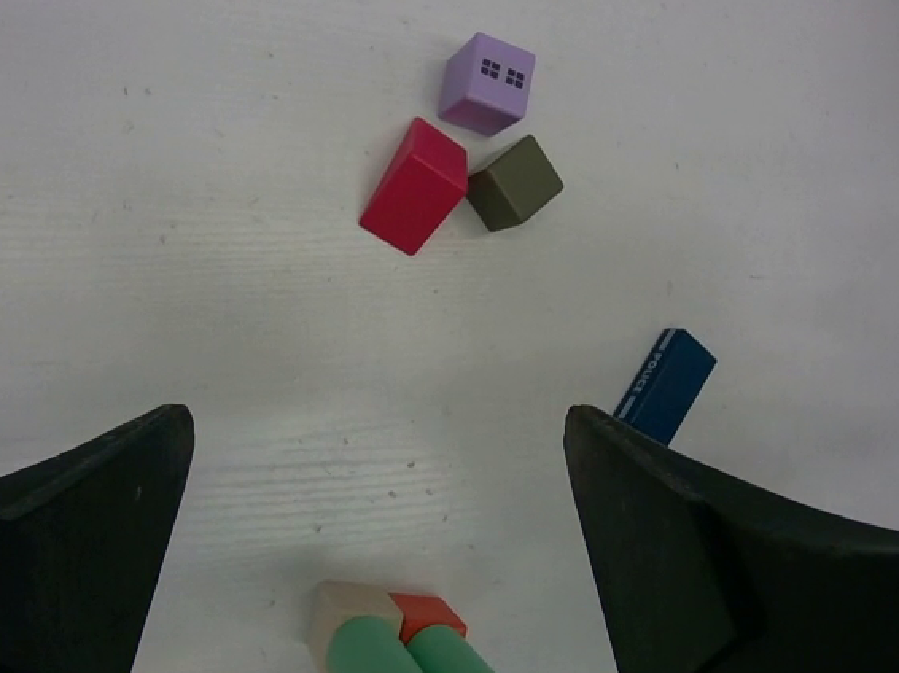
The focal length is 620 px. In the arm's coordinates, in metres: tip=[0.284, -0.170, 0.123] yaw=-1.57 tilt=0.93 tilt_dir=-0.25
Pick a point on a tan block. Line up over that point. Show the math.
Tan block: at (347, 613)
Spot straight below the gripper: (292, 415)
Error right in the image ≈ 0.020 m
Error up in the image ≈ -0.078 m
Image right, in the arm's axes = (cos(yaw), sin(yaw)) = (cos(-1.57), sin(-1.57)) = (0.001, -1.000)
Image up, in the arm's axes = (-sin(yaw), cos(yaw)) = (1.000, 0.001)
Move = error right · image right + error up · image up = 0.020 · (0.001, -1.000) + (-0.078) · (1.000, 0.001) = (-0.078, -0.020) m
New position = tip + move = (0.284, -0.170) + (-0.078, -0.020) = (0.206, -0.190) m
Length of the move = √((-0.078)² + (-0.020)²) = 0.081 m
Lined up already (within 0.02 m)? 0.081 ≥ 0.02, so no
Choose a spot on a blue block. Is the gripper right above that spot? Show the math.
Blue block: at (667, 382)
Spot straight below the gripper: (292, 415)
Error right in the image ≈ 0.189 m
Error up in the image ≈ 0.015 m
Image right, in the arm's axes = (cos(yaw), sin(yaw)) = (cos(-1.57), sin(-1.57)) = (0.001, -1.000)
Image up, in the arm's axes = (-sin(yaw), cos(yaw)) = (1.000, 0.001)
Move = error right · image right + error up · image up = 0.189 · (0.001, -1.000) + 0.015 · (1.000, 0.001) = (0.015, -0.189) m
New position = tip + move = (0.284, -0.170) + (0.015, -0.189) = (0.299, -0.359) m
Length of the move = √(0.015² + (-0.189)²) = 0.190 m
Lined up (within 0.02 m)? 0.190 ≥ 0.02, so no
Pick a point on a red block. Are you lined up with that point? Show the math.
Red block: at (430, 611)
Spot straight below the gripper: (292, 415)
Error right in the image ≈ 0.059 m
Error up in the image ≈ -0.085 m
Image right, in the arm's axes = (cos(yaw), sin(yaw)) = (cos(-1.57), sin(-1.57)) = (0.001, -1.000)
Image up, in the arm's axes = (-sin(yaw), cos(yaw)) = (1.000, 0.001)
Move = error right · image right + error up · image up = 0.059 · (0.001, -1.000) + (-0.085) · (1.000, 0.001) = (-0.085, -0.059) m
New position = tip + move = (0.284, -0.170) + (-0.085, -0.059) = (0.199, -0.229) m
Length of the move = √((-0.085)² + (-0.059)²) = 0.103 m
Lined up (within 0.02 m)? 0.103 ≥ 0.02, so no
